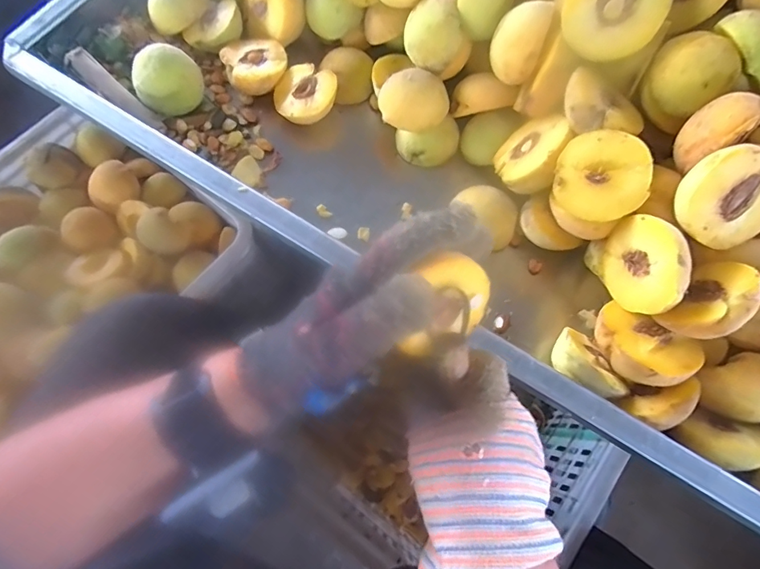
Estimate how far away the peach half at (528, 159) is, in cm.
39.0
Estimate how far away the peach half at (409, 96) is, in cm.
42.2
